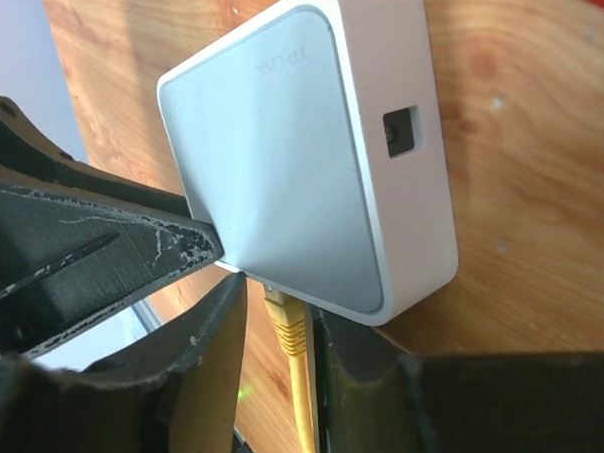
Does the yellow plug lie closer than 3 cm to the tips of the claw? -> yes
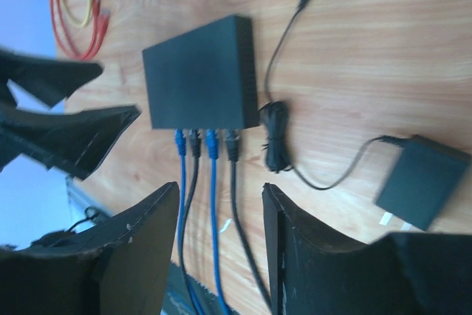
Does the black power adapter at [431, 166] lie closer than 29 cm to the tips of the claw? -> yes
